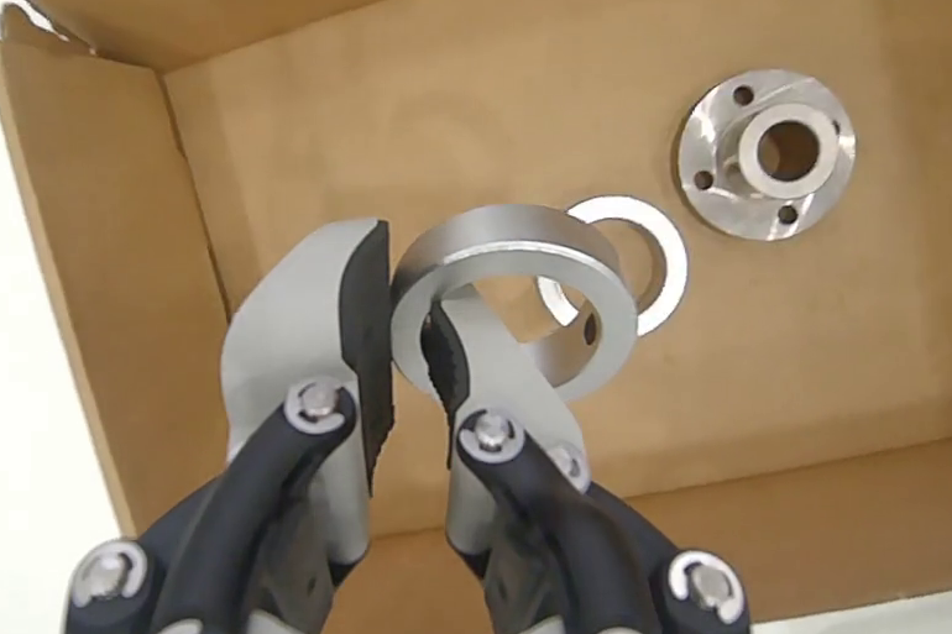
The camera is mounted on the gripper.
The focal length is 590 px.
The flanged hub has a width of 2 inches.
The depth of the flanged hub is 8 inches.
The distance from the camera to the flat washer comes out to 8 inches.
